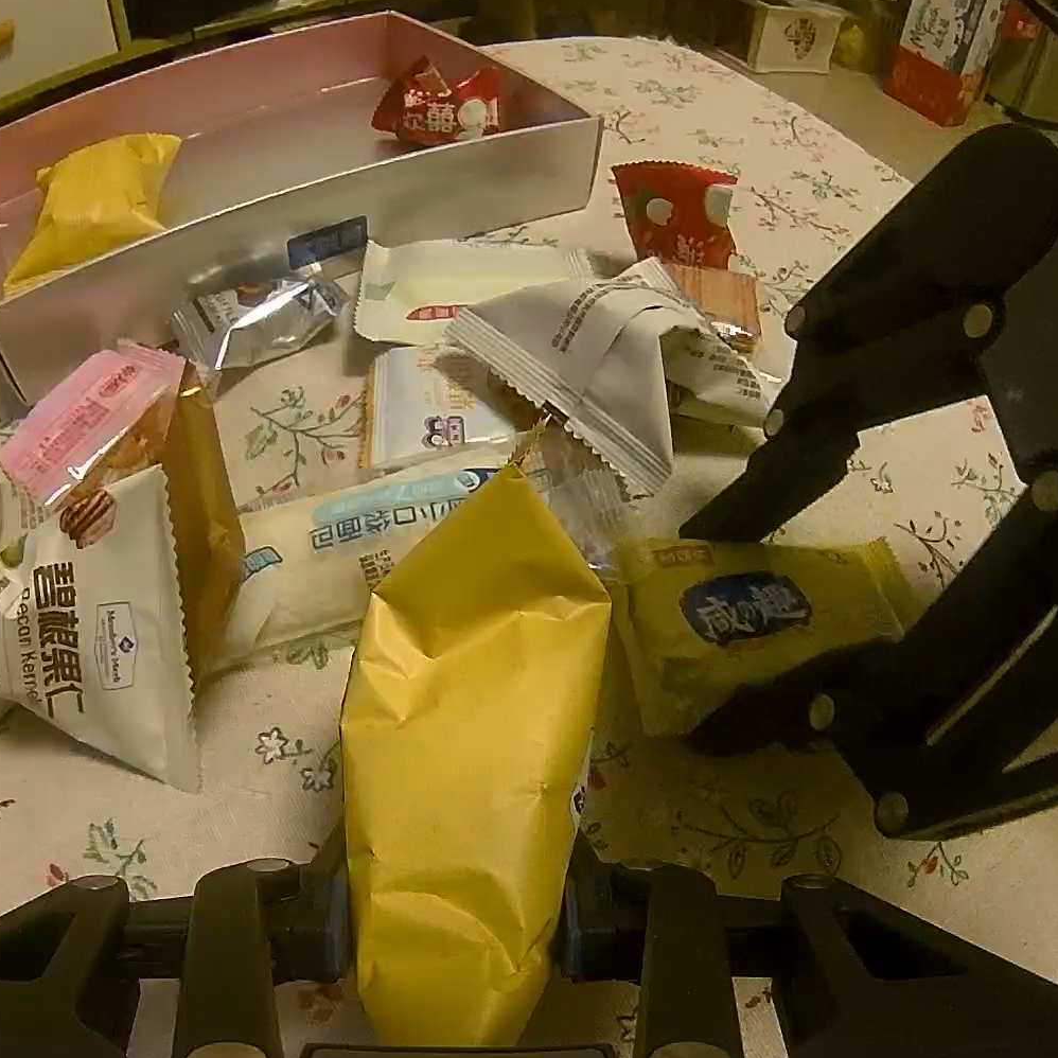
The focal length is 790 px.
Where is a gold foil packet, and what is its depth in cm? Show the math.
Location: (470, 757)
Edges: (340, 732), (584, 776)
Span in the image = √((584 - 340)² + (776 - 732)²) = 248 px
Actual span ≈ 3.9 cm
Distance = focal length · actual span / span in the image = 790 · 3.9 / 248 = 12.4 cm
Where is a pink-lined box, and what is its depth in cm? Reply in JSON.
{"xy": [289, 194], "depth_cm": 24.2}
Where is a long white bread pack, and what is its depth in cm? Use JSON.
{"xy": [332, 556], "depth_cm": 19.7}
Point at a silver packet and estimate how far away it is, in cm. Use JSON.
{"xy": [258, 317], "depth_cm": 24.7}
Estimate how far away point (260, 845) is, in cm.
18.4
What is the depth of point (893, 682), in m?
0.13
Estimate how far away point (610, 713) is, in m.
0.20
